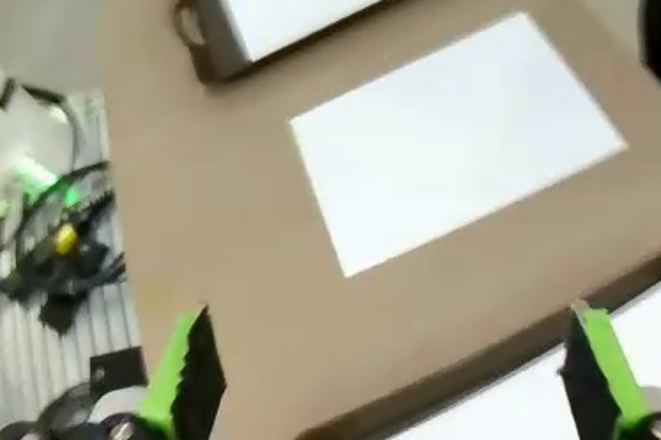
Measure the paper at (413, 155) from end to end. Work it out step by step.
Actual size ≈ 29.6 cm
Edge pixels: (318, 200), (577, 79)
Size in pixels = √((577 - 318)² + (200 - 79)²) = 286 px
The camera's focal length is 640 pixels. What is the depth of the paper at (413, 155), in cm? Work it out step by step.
Depth = focal length × actual size / size in pixels = 640 × 29.6 / 286 = 66.2 cm
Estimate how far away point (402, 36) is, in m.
0.74
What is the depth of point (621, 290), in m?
0.50
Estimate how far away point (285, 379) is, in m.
0.55
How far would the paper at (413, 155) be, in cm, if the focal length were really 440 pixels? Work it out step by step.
Depth = focal length × actual size / size in pixels = 440 × 29.6 / 286 = 45.5 cm
